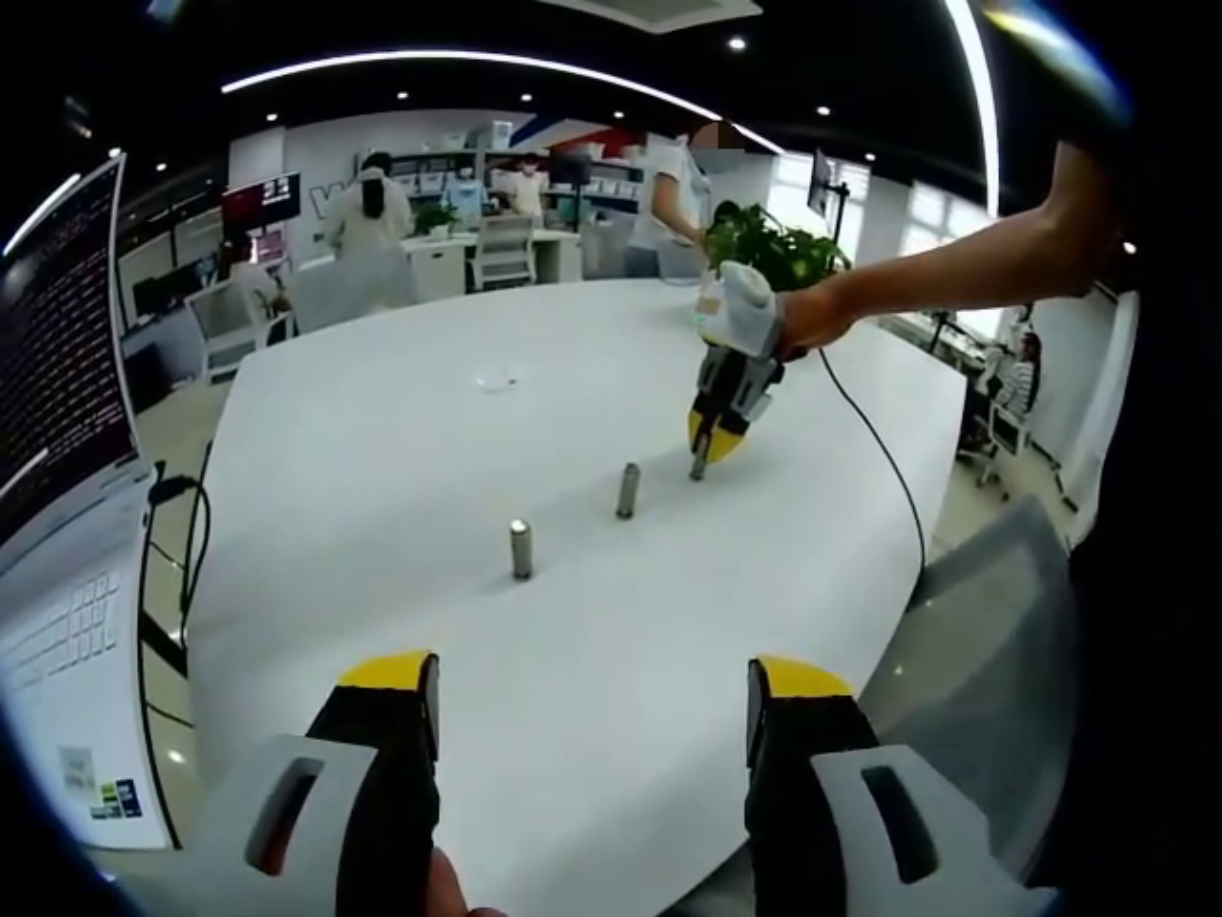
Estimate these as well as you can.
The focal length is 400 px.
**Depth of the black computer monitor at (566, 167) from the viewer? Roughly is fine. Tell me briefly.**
About 322 cm.

